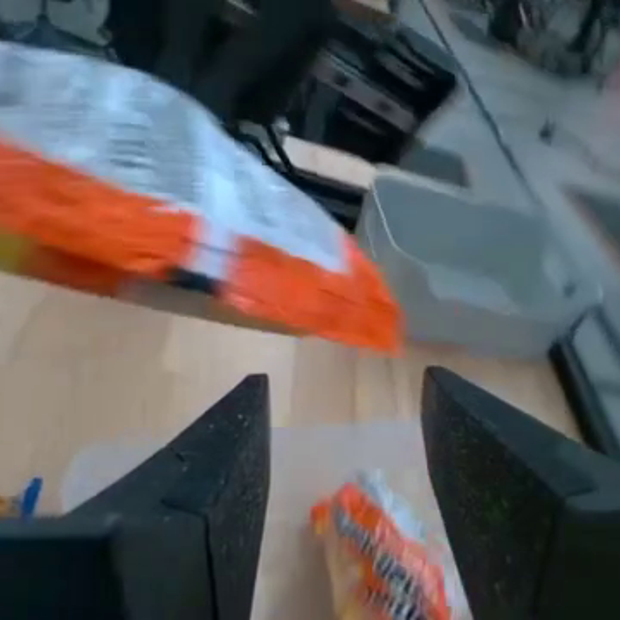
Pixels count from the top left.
To face the packet at (83, 190) head-on, the arm should shift in its camera frame up.
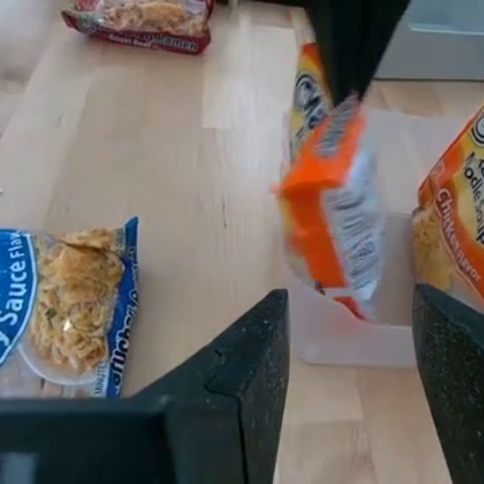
To face the blue soy sauce packet at (2, 316) head-on, the arm should shift in its camera frame down.
